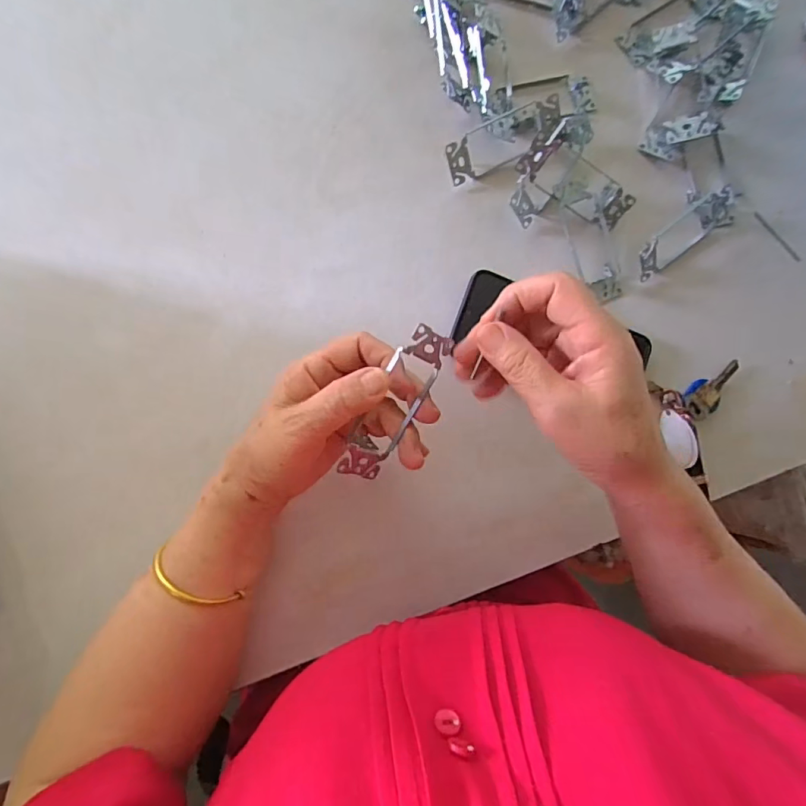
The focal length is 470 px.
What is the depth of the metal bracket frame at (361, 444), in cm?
30.6
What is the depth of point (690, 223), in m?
0.410
